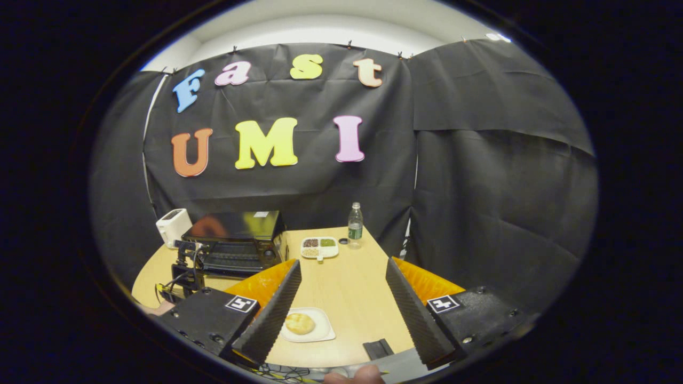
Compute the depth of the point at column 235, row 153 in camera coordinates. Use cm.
Around 79.5 cm
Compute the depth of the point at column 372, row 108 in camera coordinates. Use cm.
Around 91.0 cm
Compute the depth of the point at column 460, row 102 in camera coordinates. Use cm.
Around 60.2 cm
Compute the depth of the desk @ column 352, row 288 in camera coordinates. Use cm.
Around 47.5 cm
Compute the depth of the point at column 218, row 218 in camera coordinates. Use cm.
Around 53.6 cm
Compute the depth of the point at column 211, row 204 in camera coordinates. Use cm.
Around 78.9 cm
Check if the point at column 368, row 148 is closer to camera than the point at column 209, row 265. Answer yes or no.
No
